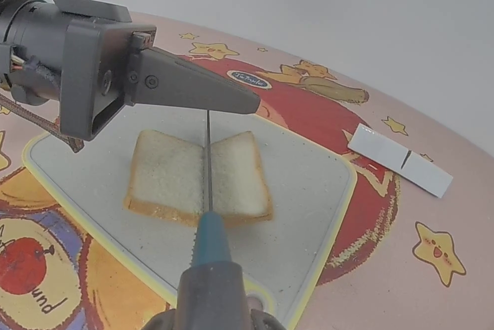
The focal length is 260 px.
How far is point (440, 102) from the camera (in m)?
0.337
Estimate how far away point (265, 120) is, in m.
0.268
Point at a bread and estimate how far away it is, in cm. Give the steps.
Location: (167, 176)
Opposite edges: (129, 177), (266, 179)
Span in the image = sqrt((266 - 129)^2 + (179 - 177)^2) = 137 px
True span ≈ 9.9 cm
Distance from the camera = focal length * true span / span in the image = 260 * 9.9 / 137 = 18.8 cm
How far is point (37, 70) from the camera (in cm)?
10.6
